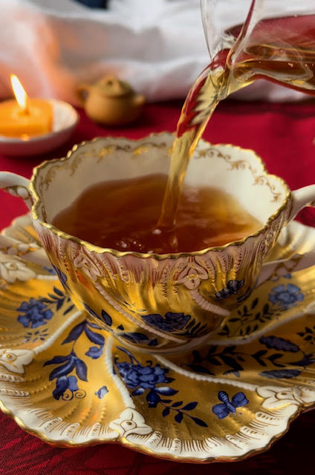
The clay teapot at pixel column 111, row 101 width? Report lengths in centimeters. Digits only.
4.1
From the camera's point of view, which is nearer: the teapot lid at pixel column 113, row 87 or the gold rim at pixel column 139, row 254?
gold rim
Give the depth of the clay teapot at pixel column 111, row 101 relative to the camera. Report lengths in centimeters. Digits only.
52.5
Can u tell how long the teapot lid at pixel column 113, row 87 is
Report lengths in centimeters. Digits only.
2.4
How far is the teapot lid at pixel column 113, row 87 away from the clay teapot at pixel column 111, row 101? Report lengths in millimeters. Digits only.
15
